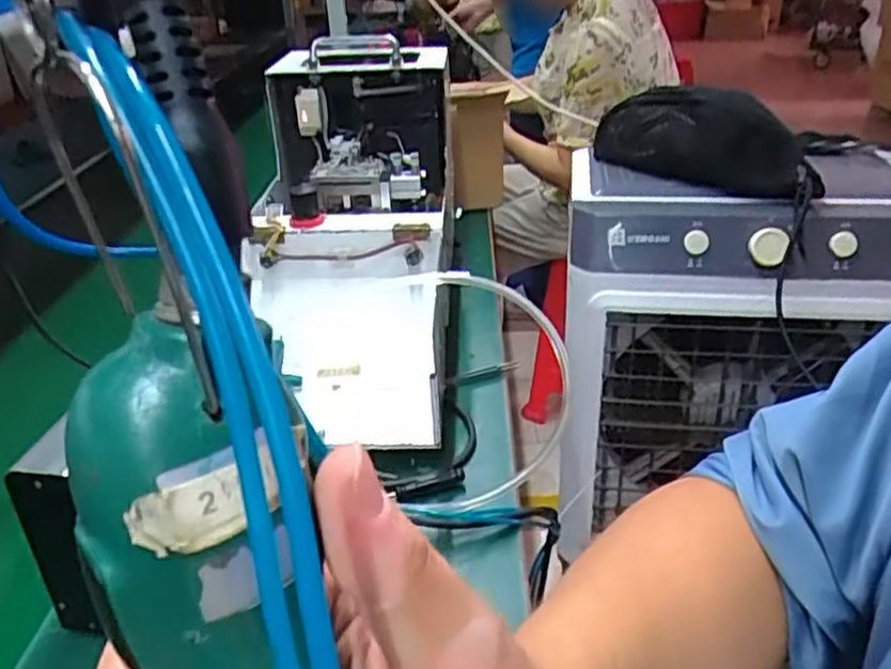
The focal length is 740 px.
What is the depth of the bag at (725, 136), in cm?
86.4
